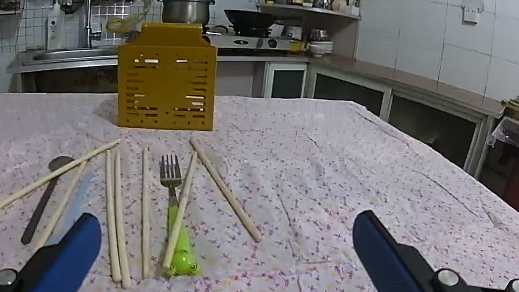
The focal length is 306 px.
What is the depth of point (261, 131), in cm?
48.5
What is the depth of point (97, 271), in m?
0.187
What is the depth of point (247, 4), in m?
2.043
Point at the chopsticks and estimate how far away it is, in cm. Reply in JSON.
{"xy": [118, 215], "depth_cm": 25.0}
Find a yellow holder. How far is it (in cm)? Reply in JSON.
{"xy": [166, 76], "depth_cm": 44.9}
